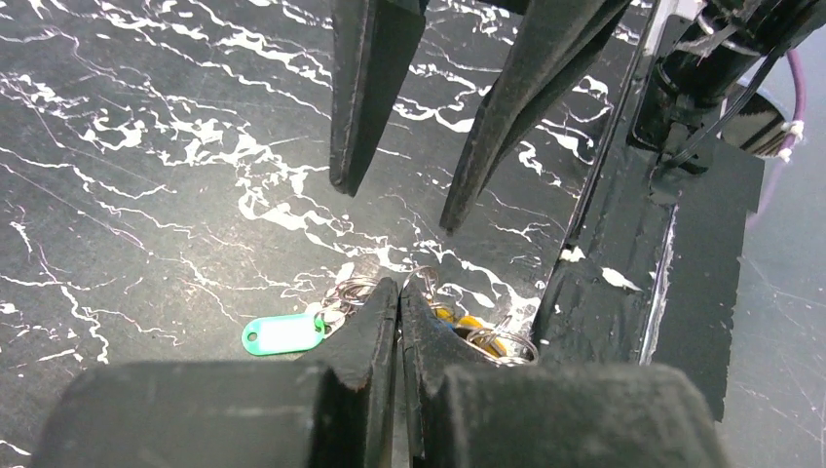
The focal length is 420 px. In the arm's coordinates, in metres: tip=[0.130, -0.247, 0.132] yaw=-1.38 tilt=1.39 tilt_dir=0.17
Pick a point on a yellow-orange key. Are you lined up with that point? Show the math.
Yellow-orange key: at (469, 322)
Spot straight below the gripper: (377, 364)
Error right in the picture ≈ 0.057 m
Error up in the picture ≈ 0.028 m
Picture right, in the arm's axes = (cos(yaw), sin(yaw)) = (cos(-1.38), sin(-1.38)) = (0.190, -0.982)
Picture up, in the arm's axes = (-sin(yaw), cos(yaw)) = (0.982, 0.190)
Move = error right × picture right + error up × picture up = 0.057 × (0.190, -0.982) + 0.028 × (0.982, 0.190) = (0.038, -0.051) m
New position = tip + move = (0.130, -0.247) + (0.038, -0.051) = (0.168, -0.298) m
Distance to move = √(0.038² + (-0.051)²) = 0.064 m
Lined up (within 0.02 m)? 0.064 ≥ 0.02, so no
